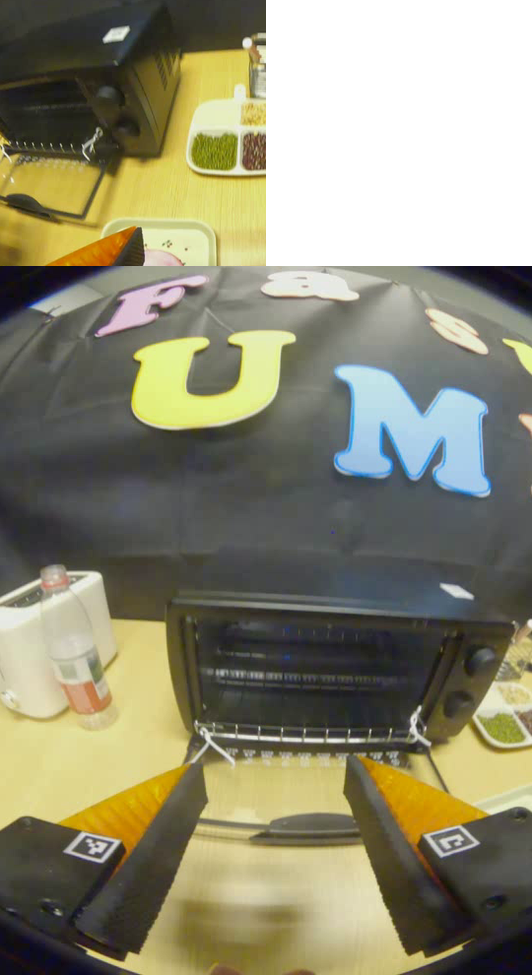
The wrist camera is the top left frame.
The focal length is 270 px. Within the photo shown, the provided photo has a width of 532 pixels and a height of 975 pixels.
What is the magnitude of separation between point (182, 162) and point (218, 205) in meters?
0.098

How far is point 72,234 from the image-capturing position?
0.349 m

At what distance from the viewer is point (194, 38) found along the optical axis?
0.541 metres

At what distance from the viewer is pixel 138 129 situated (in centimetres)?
35.1

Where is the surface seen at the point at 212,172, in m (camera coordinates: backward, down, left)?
(-0.331, 0.061, -0.105)

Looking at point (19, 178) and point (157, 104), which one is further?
point (19, 178)

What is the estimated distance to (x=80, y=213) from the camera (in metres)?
0.330

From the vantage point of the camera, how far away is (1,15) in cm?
61.5

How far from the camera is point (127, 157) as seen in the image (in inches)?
16.79

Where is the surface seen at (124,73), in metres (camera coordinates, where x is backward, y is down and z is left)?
(-0.282, -0.074, 0.011)

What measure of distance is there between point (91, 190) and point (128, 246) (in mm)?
269

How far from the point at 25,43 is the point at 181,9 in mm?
338

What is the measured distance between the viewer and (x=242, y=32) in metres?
0.491

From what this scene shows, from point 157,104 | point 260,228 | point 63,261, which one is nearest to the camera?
point 63,261

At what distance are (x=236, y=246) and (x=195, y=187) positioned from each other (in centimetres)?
11.0

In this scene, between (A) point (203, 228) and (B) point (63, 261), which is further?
(A) point (203, 228)

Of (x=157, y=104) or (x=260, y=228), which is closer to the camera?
(x=260, y=228)

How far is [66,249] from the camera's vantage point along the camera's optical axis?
33.3cm

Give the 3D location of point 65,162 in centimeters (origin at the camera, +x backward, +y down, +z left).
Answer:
(-45.0, 5.9, 12.3)

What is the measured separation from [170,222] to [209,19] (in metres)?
0.465

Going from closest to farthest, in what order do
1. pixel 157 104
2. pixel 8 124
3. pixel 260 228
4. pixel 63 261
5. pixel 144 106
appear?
pixel 63 261 → pixel 260 228 → pixel 144 106 → pixel 157 104 → pixel 8 124

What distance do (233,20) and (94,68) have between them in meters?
0.372

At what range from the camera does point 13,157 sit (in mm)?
515
